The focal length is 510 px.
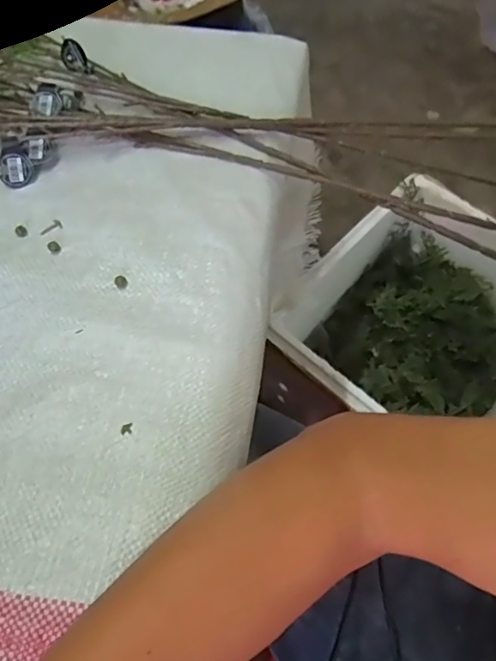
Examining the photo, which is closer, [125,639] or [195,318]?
[125,639]

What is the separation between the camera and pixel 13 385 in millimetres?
305

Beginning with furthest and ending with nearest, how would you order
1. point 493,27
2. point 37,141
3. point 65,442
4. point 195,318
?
point 493,27, point 37,141, point 195,318, point 65,442

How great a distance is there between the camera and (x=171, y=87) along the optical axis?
42.6cm

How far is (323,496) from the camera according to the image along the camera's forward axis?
23.5 cm

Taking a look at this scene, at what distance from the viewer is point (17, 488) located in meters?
0.277

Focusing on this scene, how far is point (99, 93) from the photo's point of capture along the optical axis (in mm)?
409

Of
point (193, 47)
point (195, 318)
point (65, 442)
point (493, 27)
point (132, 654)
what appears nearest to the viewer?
point (132, 654)

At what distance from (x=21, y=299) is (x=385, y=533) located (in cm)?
25.8

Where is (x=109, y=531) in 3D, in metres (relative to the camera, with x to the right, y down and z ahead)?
(-0.071, 0.104, 0.264)

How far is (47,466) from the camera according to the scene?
282mm

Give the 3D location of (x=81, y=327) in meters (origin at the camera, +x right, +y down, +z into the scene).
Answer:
(-0.105, -0.002, 0.322)

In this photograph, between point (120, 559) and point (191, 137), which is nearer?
point (120, 559)

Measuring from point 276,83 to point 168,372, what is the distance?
27.7 cm

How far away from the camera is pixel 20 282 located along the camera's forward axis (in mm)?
337

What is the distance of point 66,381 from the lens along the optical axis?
0.306 meters

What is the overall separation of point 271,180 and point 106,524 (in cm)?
26.1

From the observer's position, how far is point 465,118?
1483 mm

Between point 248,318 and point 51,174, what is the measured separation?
0.190 meters

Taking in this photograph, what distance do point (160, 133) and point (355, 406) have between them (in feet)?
1.655

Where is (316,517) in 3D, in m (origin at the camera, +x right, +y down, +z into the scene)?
(0.031, 0.085, 0.232)

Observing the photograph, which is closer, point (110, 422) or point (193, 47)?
point (110, 422)

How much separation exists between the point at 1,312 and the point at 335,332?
797 mm
